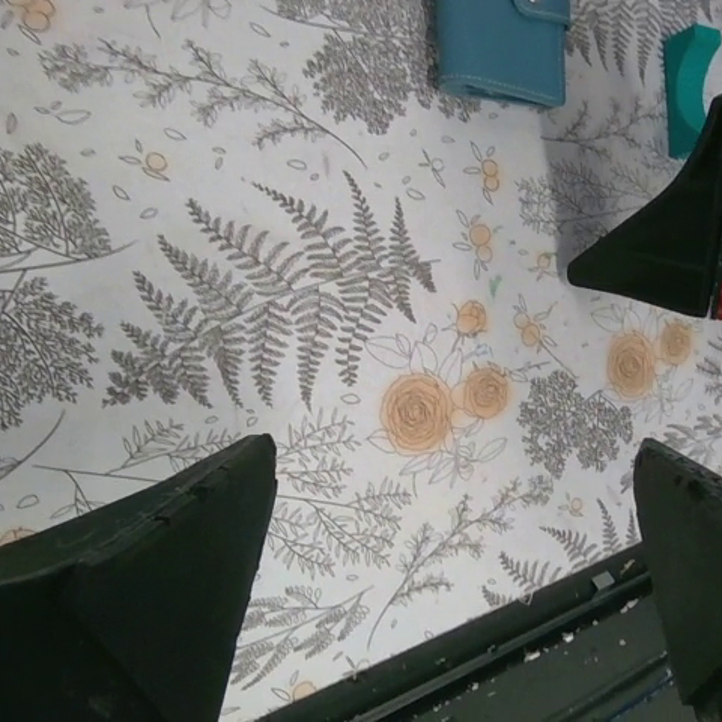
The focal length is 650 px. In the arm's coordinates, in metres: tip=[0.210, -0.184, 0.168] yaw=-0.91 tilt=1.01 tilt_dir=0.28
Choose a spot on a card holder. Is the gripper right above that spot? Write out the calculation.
Card holder: pixel (501, 36)
Spot straight below the gripper: (268, 418)
Error right in the picture: about 0.105 m
Error up in the picture: about 0.189 m
Picture right, in the arm's axes = (cos(yaw), sin(yaw)) = (cos(-0.91), sin(-0.91)) = (0.614, -0.790)
Picture up, in the arm's axes = (-sin(yaw), cos(yaw)) = (0.790, 0.614)
Move = error right * picture right + error up * picture up = 0.105 * (0.614, -0.790) + 0.189 * (0.790, 0.614) = (0.214, 0.033) m
Target = tip + move = (0.210, -0.184) + (0.214, 0.033) = (0.424, -0.151) m
Distance to move = sqrt(0.214^2 + 0.033^2) = 0.217 m
Lined up (within 0.02 m)? 0.217 >= 0.02, so no
